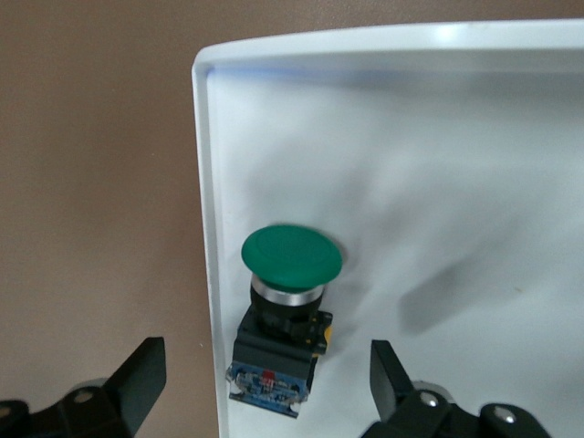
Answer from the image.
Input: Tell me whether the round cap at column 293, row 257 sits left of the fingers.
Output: No.
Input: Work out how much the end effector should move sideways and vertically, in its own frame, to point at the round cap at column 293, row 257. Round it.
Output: 1 centimetre right, then 4 centimetres up.
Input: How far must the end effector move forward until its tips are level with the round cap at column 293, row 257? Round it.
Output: Around 3 centimetres.
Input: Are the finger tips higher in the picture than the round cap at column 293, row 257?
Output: No.
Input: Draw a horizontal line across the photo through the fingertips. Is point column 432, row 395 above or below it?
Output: Point column 432, row 395 appears below the fingertips in the photo.
